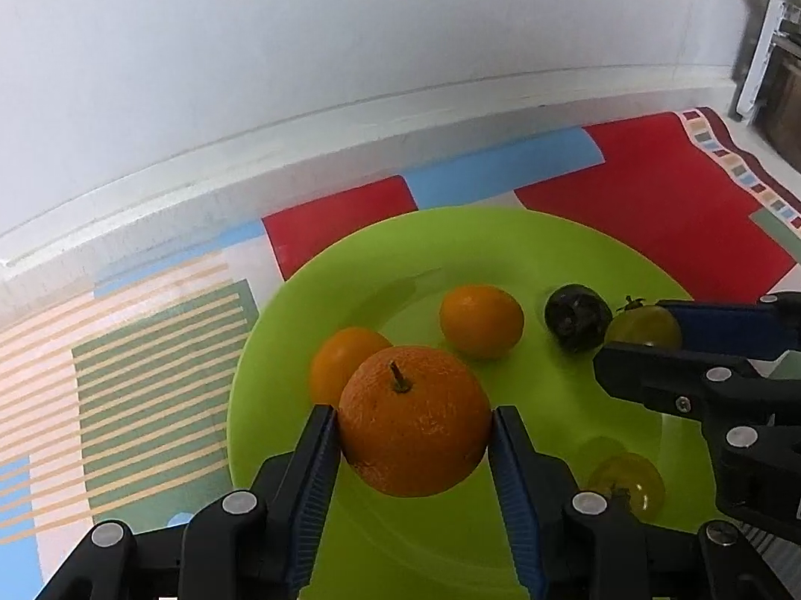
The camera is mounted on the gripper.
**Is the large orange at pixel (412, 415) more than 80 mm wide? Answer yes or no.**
No.

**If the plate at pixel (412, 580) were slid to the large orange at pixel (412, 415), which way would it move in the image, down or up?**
Up.

